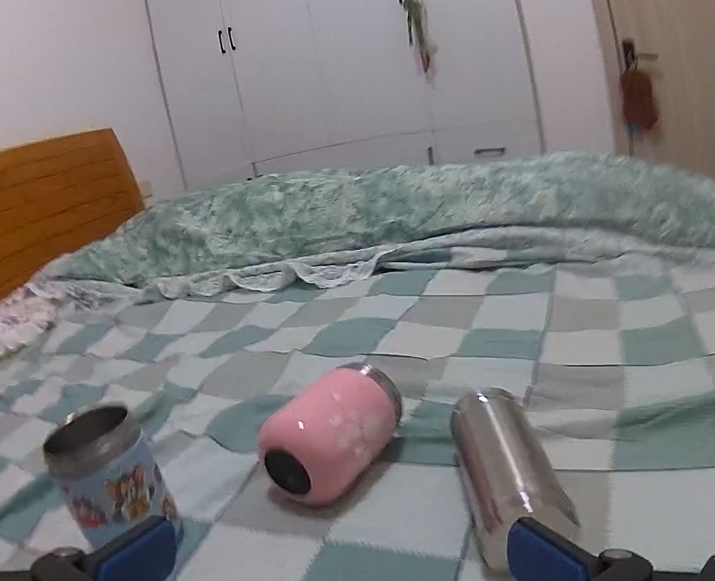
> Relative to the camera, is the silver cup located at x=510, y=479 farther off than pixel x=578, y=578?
yes
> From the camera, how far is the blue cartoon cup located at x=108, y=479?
30.4 cm
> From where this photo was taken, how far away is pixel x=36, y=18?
164.9 cm
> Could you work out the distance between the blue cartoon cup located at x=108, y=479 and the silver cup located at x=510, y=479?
27.1 cm
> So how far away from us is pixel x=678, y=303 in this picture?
59.4 cm
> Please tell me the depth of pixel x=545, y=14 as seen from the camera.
170.9 cm
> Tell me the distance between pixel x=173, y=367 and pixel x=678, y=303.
71.2 cm
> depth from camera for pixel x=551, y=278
76.1 cm
